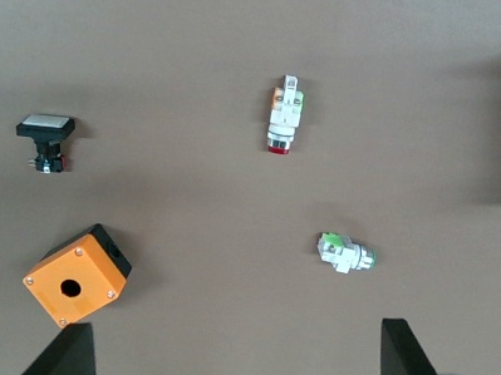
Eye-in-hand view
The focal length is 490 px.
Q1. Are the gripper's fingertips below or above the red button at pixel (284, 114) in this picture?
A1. below

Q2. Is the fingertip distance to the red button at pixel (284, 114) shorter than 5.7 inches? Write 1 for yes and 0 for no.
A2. 0

